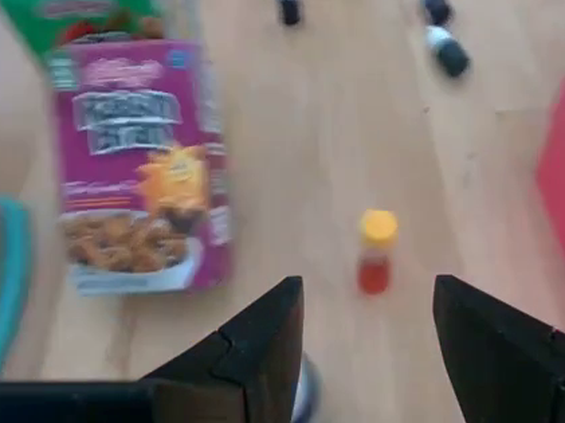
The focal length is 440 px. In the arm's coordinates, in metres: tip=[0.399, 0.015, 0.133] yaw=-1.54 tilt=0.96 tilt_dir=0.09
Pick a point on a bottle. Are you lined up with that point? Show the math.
Bottle: pixel (379, 224)
Spot straight below the gripper: (367, 400)
Offset right in the image ≈ 0.009 m
Offset up in the image ≈ 0.061 m
Image right, in the arm's axes = (cos(yaw), sin(yaw)) = (cos(-1.54), sin(-1.54)) = (0.031, -1.000)
Image up, in the arm's axes = (-sin(yaw), cos(yaw)) = (1.000, 0.031)
Move = offset right × image right + offset up × image up = 0.009 × (0.031, -1.000) + 0.061 × (1.000, 0.031) = (0.061, -0.007) m
Goal = tip + move = (0.399, 0.015) + (0.061, -0.007) = (0.460, 0.008) m
Length of the move = √(0.061² + (-0.007)²) = 0.061 m
Lined up (within 0.02 m)? 0.061 ≥ 0.02, so no
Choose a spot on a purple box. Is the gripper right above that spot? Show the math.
Purple box: pixel (145, 220)
Spot straight below the gripper: (367, 400)
Offset right in the image ≈ -0.106 m
Offset up in the image ≈ 0.073 m
Image right, in the arm's axes = (cos(yaw), sin(yaw)) = (cos(-1.54), sin(-1.54)) = (0.031, -1.000)
Image up, in the arm's axes = (-sin(yaw), cos(yaw)) = (1.000, 0.031)
Move = offset right × image right + offset up × image up = -0.106 × (0.031, -1.000) + 0.073 × (1.000, 0.031) = (0.070, 0.108) m
Goal = tip + move = (0.399, 0.015) + (0.070, 0.108) = (0.469, 0.123) m
Length of the move = √(0.070² + 0.108²) = 0.129 m
Lined up (within 0.02 m)? 0.129 ≥ 0.02, so no
